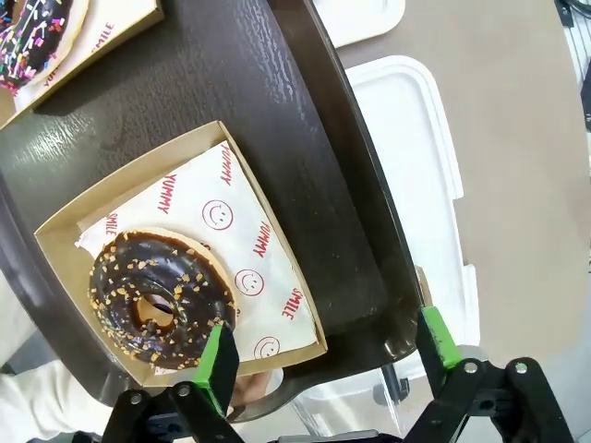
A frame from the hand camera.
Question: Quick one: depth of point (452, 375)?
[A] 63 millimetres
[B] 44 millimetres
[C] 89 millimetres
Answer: C

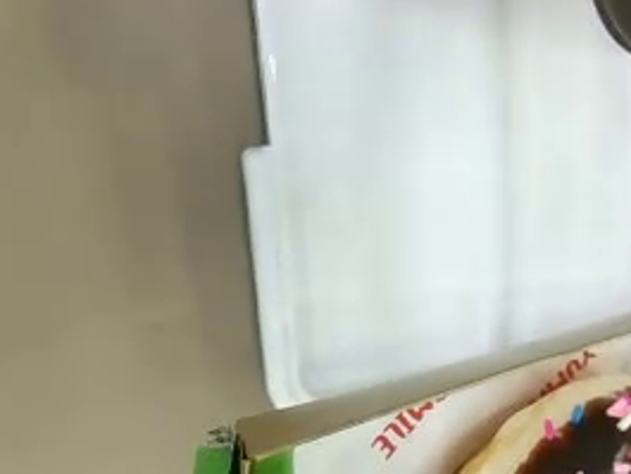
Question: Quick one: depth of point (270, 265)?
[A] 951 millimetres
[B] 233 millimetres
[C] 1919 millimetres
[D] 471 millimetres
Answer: D

